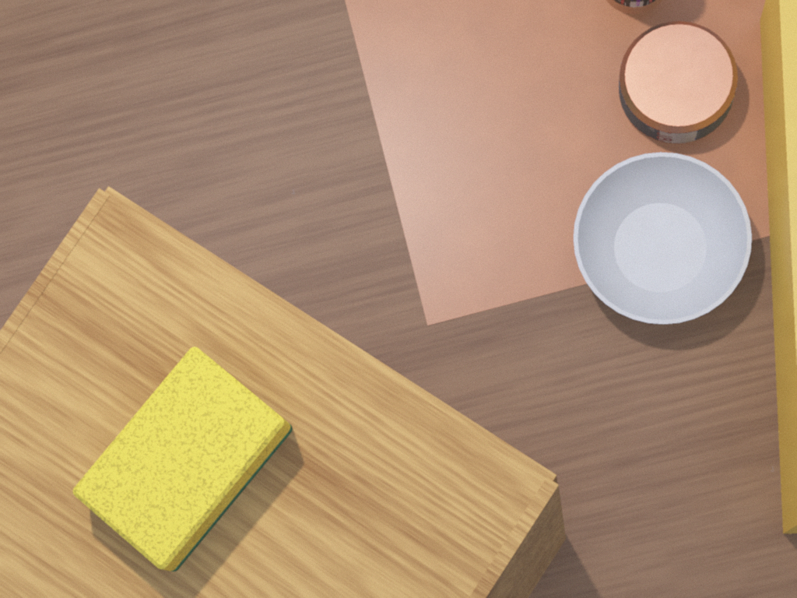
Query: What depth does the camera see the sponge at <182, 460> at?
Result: approx. 85 centimeters
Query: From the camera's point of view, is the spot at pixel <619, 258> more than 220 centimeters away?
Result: no
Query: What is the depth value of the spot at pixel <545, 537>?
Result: approx. 102 centimeters
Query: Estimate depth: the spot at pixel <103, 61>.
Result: approx. 136 centimeters
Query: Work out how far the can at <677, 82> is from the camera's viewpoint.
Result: approx. 127 centimeters
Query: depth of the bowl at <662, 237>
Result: approx. 128 centimeters
